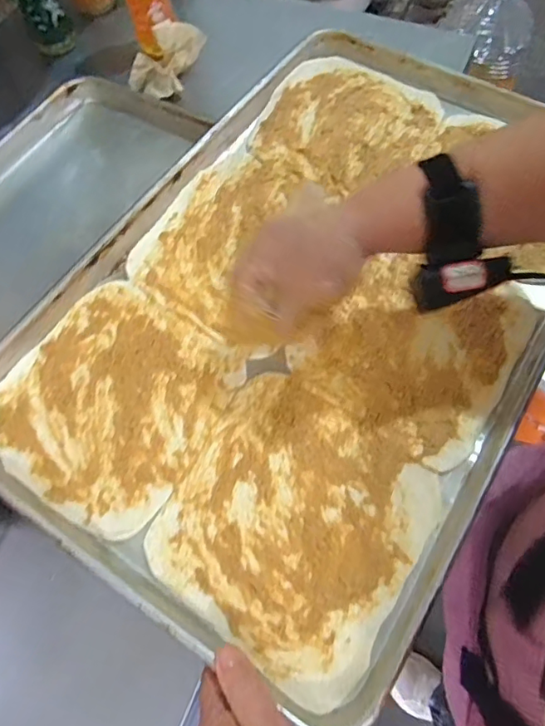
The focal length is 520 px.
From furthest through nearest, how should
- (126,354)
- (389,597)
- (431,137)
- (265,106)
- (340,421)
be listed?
(265,106), (431,137), (126,354), (340,421), (389,597)

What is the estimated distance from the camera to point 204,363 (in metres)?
0.470

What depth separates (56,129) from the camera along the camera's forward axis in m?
0.629

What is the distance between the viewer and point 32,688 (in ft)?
1.904

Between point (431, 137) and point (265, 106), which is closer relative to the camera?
point (431, 137)

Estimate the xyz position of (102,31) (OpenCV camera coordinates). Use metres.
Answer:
(-0.296, -0.599, 0.913)

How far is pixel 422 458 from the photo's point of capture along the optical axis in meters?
0.412

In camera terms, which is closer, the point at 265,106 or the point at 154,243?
the point at 154,243

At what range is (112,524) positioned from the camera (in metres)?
0.422

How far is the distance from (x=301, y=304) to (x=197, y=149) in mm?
262

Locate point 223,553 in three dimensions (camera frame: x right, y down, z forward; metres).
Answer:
(-0.032, 0.138, 0.403)

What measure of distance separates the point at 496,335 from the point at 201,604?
0.323 metres

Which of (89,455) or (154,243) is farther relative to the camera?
(154,243)

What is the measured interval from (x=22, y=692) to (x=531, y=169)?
0.666 metres

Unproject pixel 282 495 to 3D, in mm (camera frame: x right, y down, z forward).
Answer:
(12, 100, 417)

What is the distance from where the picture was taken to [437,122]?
1.796ft

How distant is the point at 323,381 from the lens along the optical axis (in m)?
0.446

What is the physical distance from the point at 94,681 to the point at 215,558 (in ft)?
1.065

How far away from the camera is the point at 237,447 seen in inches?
17.12

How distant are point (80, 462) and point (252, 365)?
0.160 m

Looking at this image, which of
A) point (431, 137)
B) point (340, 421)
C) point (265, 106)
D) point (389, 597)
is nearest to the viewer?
point (389, 597)

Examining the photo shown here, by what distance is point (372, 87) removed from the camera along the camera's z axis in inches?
23.11

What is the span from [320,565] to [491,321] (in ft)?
0.838
